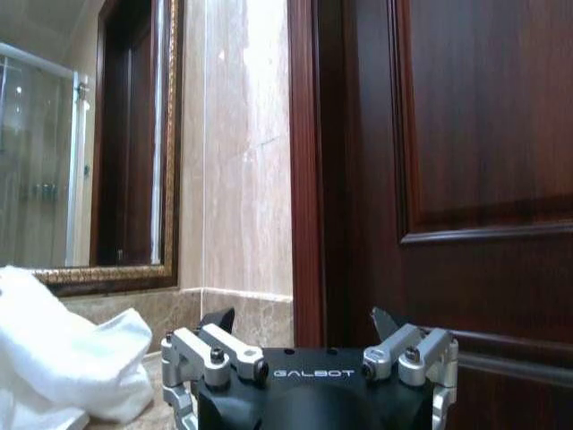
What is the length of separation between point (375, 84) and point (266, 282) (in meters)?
0.411

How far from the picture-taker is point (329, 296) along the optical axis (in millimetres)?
584

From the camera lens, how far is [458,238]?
499 millimetres

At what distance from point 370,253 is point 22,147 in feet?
7.178

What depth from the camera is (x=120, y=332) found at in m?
0.479

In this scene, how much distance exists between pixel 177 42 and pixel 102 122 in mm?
1014

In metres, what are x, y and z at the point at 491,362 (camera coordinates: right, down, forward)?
(0.321, 0.173, 0.459)

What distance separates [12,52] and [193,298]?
183.2cm

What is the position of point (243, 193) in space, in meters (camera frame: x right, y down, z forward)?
(-0.122, -0.050, 0.756)

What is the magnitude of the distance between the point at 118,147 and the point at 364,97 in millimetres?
1473

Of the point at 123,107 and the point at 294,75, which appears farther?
the point at 123,107

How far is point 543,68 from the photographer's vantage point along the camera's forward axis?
438mm

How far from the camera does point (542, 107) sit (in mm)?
436

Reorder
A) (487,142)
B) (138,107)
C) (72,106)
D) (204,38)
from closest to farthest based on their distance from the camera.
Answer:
(487,142) → (204,38) → (138,107) → (72,106)

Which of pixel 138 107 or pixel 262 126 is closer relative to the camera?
pixel 262 126

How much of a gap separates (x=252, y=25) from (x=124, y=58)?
1.209 meters

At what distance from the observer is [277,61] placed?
0.701m

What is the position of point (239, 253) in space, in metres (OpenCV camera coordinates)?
(-0.133, 0.067, 0.751)

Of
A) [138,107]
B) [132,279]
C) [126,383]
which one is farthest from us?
[138,107]

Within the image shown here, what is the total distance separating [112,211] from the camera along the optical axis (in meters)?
1.560

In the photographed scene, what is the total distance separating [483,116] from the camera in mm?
487

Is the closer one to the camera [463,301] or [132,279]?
[463,301]

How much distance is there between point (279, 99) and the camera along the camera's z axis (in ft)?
2.251
